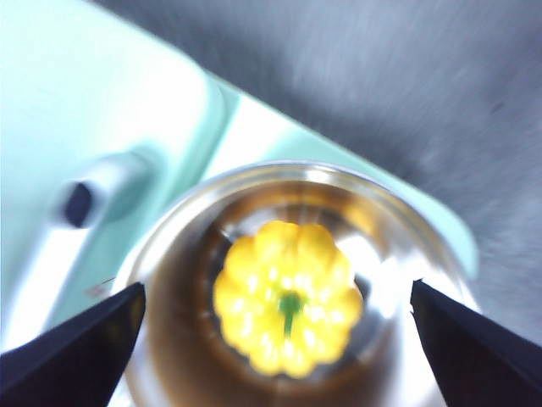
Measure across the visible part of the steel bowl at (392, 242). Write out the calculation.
Actual size ≈ 13.6 cm
Opposite edges: (116, 284), (465, 284)
Size in pixels = 465 - 116 = 349 px
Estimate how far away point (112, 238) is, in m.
0.20
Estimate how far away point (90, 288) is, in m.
0.21
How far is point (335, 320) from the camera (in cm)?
19.1
